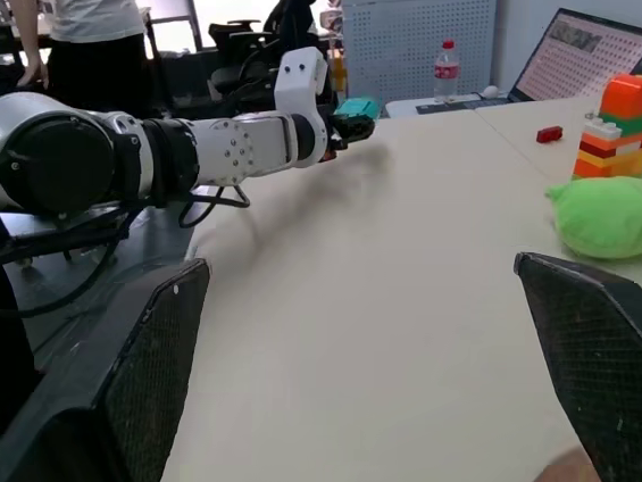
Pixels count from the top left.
**Which is farther away in this picture, pixel 632,67 or pixel 247,223?**
Pixel 632,67 is farther.

**What is the true 3D distance from pixel 302,208 to pixel 247,223 (centimetres)?**
Straight line: 6.3 cm.

**Pixel 374,182 is how far from the camera (centimetres)?**
The depth is 52.2 cm.

**How far from pixel 568,356 is pixel 551,90 (centimetres)?**
The distance is about 107.2 cm.

**please estimate depth for pixel 568,356
Measure in centimetres.**
About 8.3 cm from the camera.

**Give me the depth of pixel 551,90. Measure in centimetres.**
97.6 cm.

**How far apart, point to point, are pixel 632,67 and pixel 374,182 (centimetres)?**
Just about 62.7 cm.

